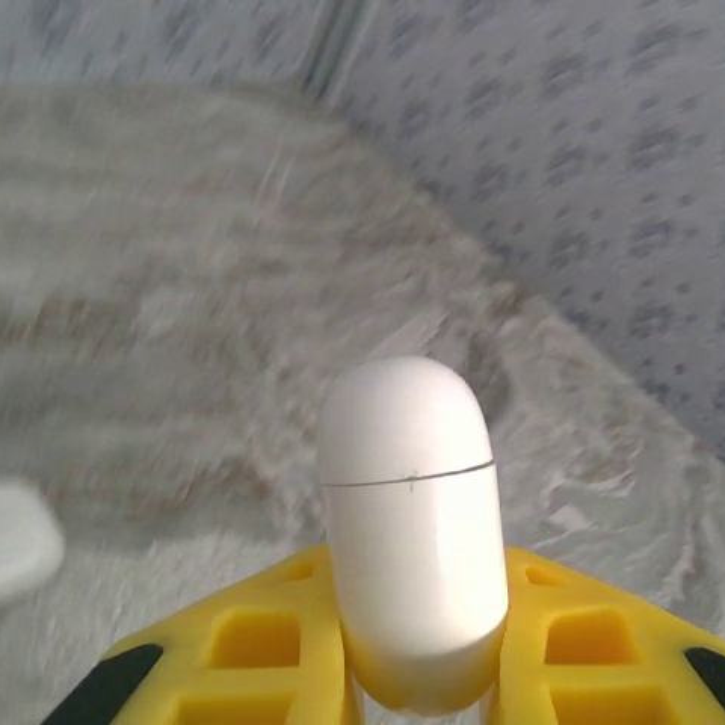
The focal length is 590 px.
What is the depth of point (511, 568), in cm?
7.6
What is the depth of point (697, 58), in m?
0.516
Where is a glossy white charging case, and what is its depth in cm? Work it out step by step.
Location: (414, 512)
Opposite edges: (329, 547), (500, 525)
Apparent size = √((500 - 329)² + (547 - 525)²) = 172 px
True size ≈ 1.9 cm
Depth = focal length × true size / apparent size = 590 × 1.9 / 172 = 6.5 cm
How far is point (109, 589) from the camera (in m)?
0.241
